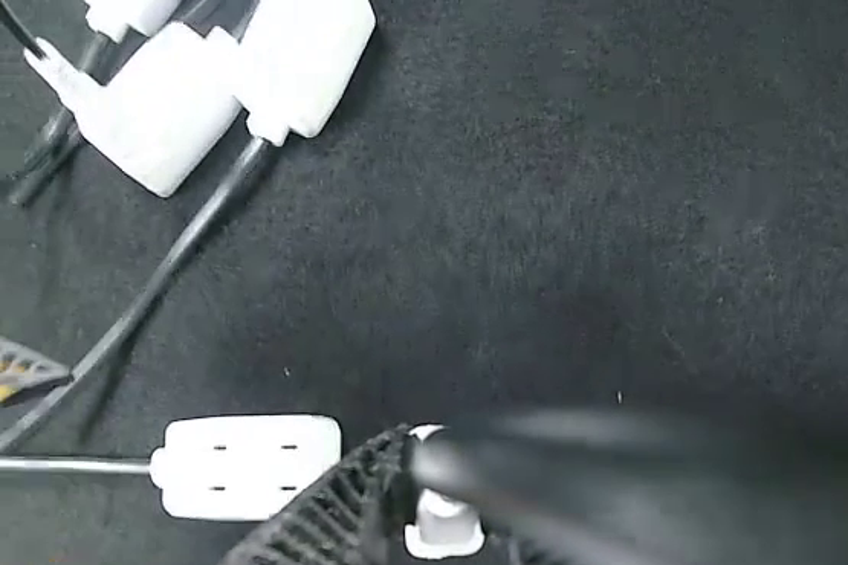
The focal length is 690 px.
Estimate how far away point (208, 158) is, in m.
0.238
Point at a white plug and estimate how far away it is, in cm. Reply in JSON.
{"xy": [294, 61], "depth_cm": 22.0}
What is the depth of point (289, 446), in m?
0.201
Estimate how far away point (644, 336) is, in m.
0.209
